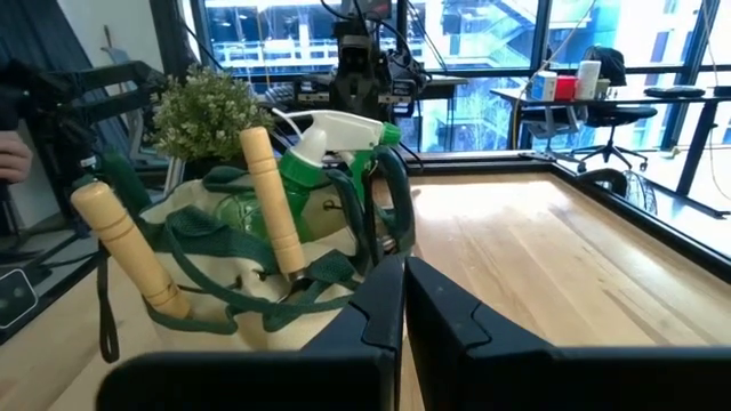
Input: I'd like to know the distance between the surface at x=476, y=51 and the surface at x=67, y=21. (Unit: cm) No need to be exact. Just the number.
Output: 325
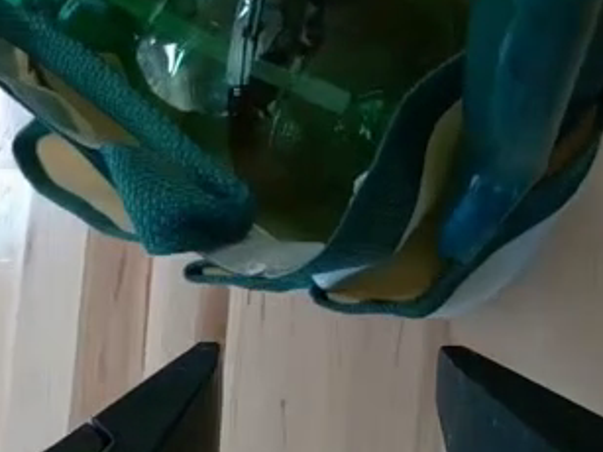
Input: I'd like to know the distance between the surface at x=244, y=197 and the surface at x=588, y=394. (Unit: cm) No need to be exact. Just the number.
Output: 17
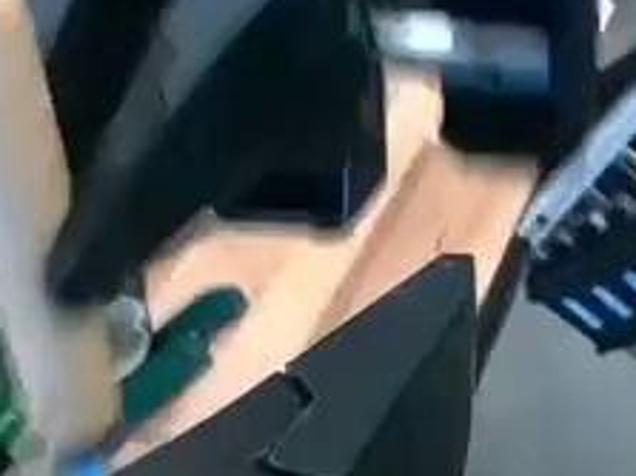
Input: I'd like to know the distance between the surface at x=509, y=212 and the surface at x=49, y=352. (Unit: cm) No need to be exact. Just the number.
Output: 53
